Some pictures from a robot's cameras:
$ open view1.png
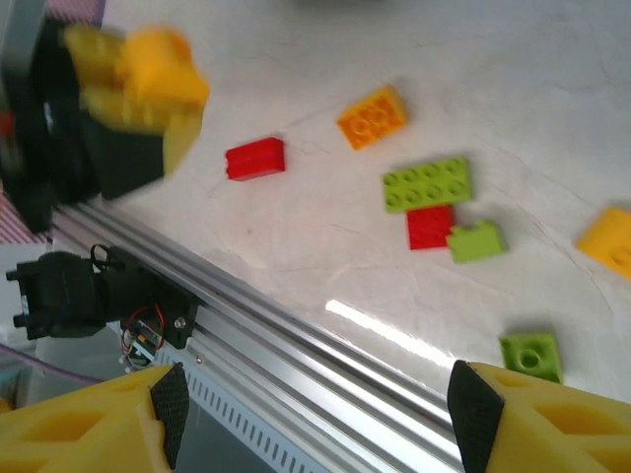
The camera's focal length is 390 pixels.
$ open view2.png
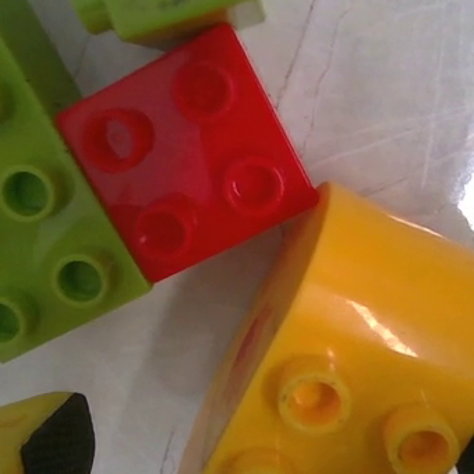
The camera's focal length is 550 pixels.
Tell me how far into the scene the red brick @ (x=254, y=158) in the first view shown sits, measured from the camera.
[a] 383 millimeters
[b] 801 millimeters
a
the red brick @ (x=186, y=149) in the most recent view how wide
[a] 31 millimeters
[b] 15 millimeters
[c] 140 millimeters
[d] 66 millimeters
a
